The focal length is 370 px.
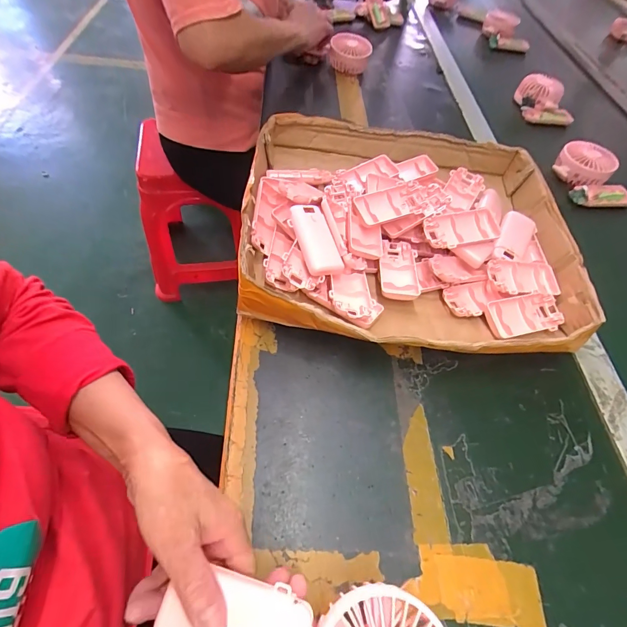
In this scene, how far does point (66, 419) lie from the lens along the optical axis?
28.6 cm

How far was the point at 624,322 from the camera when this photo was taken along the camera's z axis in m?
0.825

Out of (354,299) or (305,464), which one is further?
(354,299)

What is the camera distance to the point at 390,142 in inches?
22.07

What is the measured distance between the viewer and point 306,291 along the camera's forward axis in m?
0.403

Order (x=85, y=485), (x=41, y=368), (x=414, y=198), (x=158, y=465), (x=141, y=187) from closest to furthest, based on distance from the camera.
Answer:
(x=158, y=465)
(x=41, y=368)
(x=85, y=485)
(x=414, y=198)
(x=141, y=187)

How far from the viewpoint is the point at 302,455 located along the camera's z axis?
34.6 cm

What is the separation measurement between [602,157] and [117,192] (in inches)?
60.42

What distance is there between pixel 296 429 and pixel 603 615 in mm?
294

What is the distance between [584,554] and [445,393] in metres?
0.175

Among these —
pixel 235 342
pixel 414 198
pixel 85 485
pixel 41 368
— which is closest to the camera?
pixel 41 368

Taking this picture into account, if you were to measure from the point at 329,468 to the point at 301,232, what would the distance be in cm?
25.7

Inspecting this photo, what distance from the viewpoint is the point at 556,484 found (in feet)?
1.157

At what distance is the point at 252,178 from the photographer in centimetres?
44.4

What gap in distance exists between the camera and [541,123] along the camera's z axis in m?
0.718

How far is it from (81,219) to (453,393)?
162.0 cm

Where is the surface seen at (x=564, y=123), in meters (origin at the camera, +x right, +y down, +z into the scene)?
(0.487, -0.369, 0.709)

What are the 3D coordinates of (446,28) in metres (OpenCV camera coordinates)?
(0.371, -0.796, 1.019)

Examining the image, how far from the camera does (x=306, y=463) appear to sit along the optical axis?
1.123 feet

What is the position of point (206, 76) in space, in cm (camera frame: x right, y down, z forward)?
(-19.3, -42.7, 65.9)

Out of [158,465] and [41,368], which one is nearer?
[158,465]

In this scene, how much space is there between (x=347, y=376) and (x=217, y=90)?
614 millimetres

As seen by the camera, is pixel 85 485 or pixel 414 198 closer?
pixel 85 485
